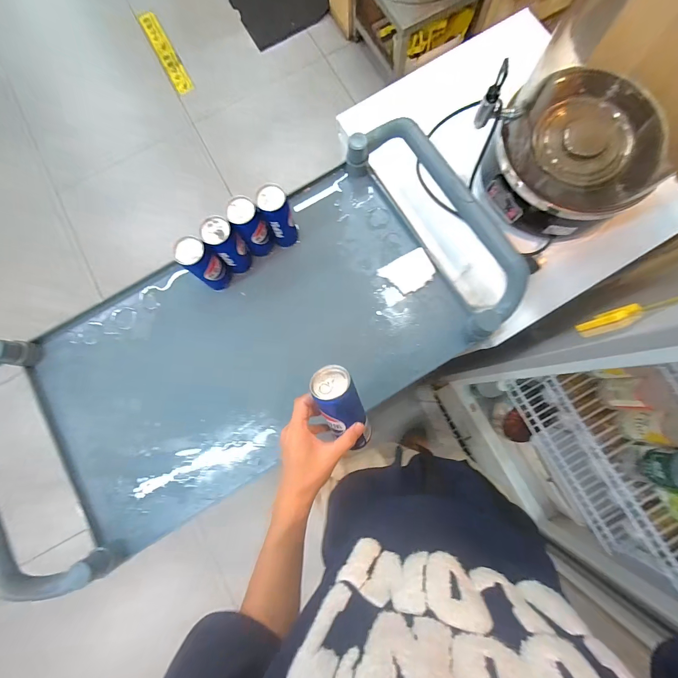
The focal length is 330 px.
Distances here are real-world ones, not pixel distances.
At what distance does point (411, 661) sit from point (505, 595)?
12.0cm

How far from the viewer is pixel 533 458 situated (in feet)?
3.472

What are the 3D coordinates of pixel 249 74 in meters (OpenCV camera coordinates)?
(-0.472, -1.393, 1.747)

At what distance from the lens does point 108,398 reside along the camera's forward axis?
0.679 meters

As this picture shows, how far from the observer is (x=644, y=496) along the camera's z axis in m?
0.645

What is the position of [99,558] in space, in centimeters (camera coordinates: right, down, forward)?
(-41.9, 38.5, 57.9)

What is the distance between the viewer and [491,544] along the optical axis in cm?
38.8

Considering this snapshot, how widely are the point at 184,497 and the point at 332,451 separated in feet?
1.231

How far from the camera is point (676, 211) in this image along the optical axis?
66.9 cm

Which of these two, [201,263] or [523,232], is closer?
[201,263]

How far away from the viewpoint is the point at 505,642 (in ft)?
0.786

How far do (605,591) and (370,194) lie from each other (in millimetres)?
1029

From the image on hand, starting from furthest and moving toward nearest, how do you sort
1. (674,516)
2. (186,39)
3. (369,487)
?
(186,39)
(674,516)
(369,487)

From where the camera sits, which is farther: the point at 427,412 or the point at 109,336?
the point at 427,412

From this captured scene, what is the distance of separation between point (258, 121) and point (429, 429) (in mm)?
1757

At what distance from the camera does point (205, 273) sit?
2.014 feet

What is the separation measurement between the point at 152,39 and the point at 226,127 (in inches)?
25.41

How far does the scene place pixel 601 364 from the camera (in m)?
0.460

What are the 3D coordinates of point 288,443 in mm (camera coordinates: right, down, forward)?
(-69, 144, 455)

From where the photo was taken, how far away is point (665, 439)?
563 mm

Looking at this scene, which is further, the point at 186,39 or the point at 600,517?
the point at 186,39

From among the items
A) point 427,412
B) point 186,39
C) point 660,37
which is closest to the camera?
point 660,37

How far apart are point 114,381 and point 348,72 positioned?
188.0 cm
